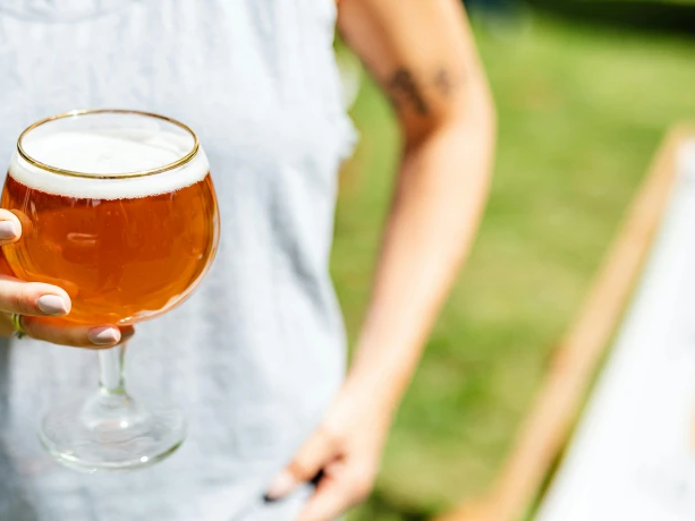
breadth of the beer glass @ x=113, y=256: 3.6 inches.
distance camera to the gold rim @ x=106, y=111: 26.6 inches.
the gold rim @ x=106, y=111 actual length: 3.0 inches.
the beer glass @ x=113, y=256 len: 6.1 inches.
